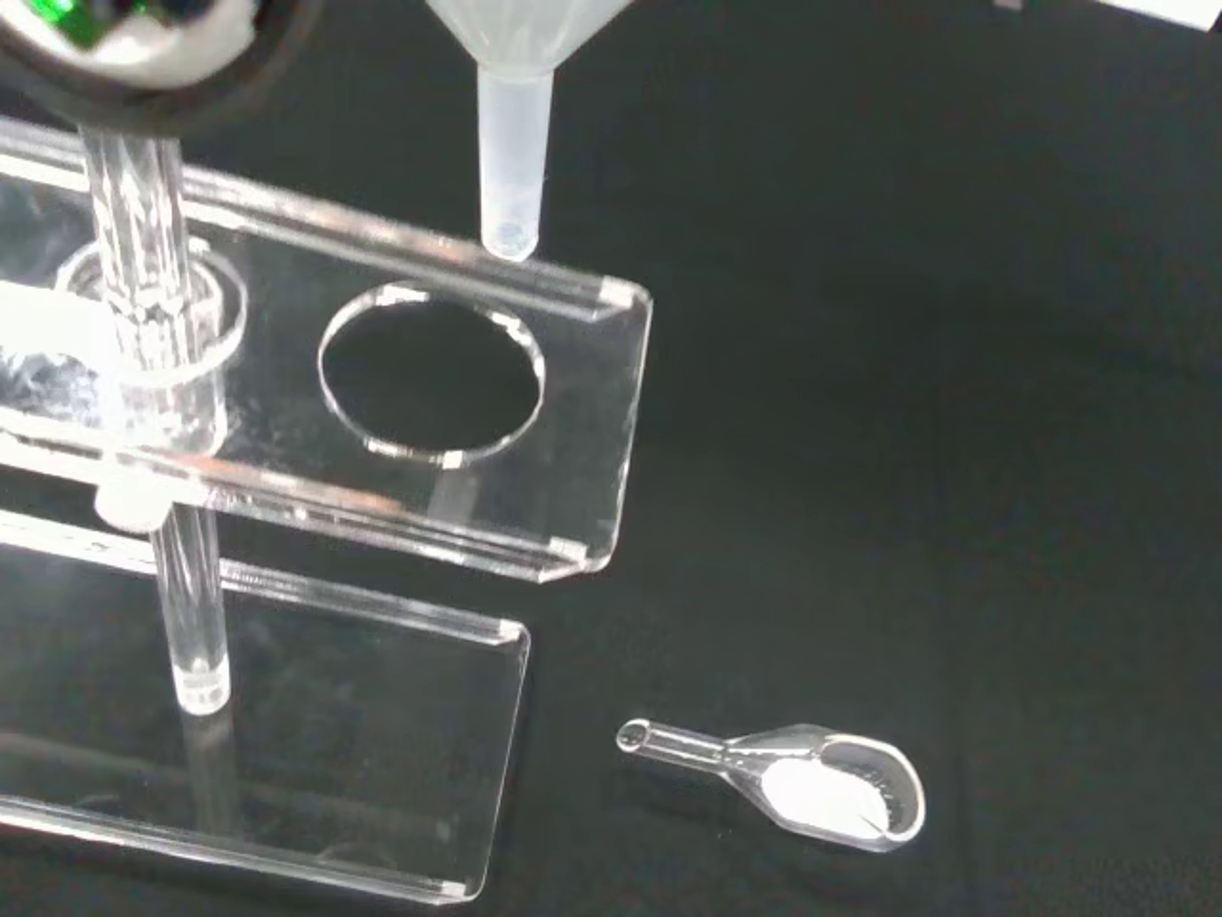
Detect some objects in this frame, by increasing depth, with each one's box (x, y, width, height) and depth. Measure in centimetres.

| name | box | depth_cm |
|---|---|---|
| clear glass tube | [82, 128, 147, 586] | 22.9 |
| clear acrylic rack | [0, 118, 651, 786] | 24.2 |
| white powder | [762, 758, 128, 81] | 39.9 |
| glass weighing scoop | [617, 718, 309, 134] | 40.0 |

